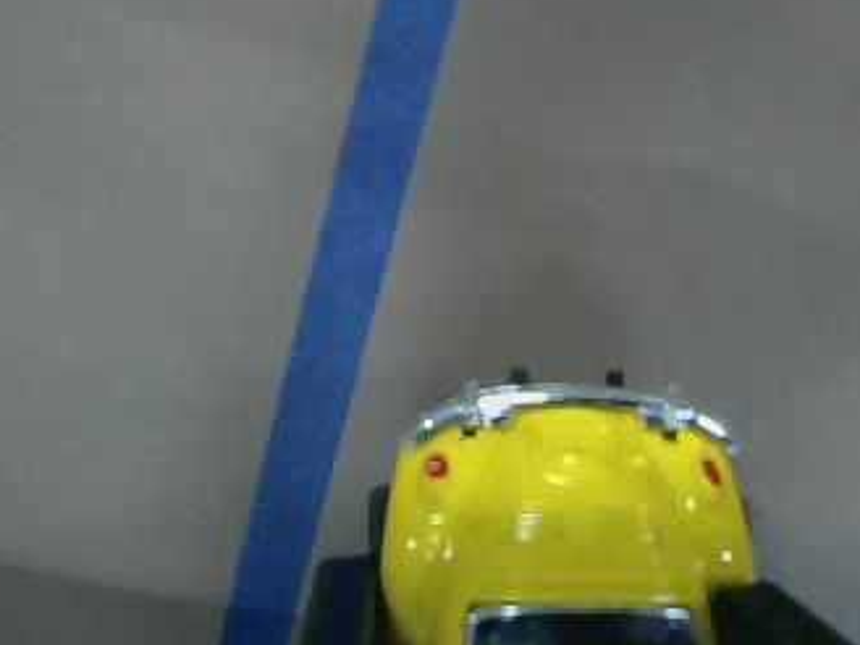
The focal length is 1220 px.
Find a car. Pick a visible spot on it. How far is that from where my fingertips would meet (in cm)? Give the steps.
Where the fingertips would meet: at (553, 628), depth ≈ 16.0 cm
Car: at (567, 528), depth ≈ 14.1 cm
Forward = object depth - fingertip depth = 14.1 - 16.0 = -1.9 cm
Right of the fingertips ≈ 0.0 cm
Down from the fingertips ≈ -1.8 cm
Straight-line distance = sqrt(forward^2 + right^2 + down^2) = sqrt((-1.9)^2 + 0.0^2 + (-1.8)^2) = 2.6 cm
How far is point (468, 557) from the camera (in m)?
0.14
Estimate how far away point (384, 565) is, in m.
0.15
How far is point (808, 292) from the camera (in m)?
0.17
